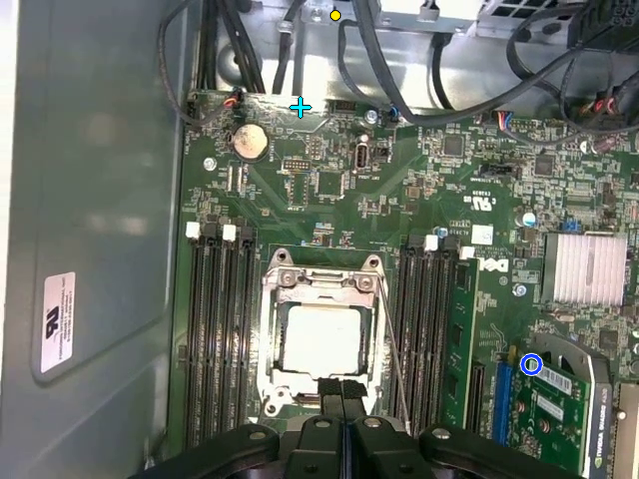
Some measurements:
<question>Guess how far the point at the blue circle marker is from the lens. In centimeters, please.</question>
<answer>22.0 cm.</answer>
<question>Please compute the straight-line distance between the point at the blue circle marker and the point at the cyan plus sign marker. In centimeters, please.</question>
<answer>20.1 cm.</answer>
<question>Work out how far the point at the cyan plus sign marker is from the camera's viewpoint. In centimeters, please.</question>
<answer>24.0 cm.</answer>
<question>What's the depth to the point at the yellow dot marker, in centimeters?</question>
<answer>25.2 cm.</answer>
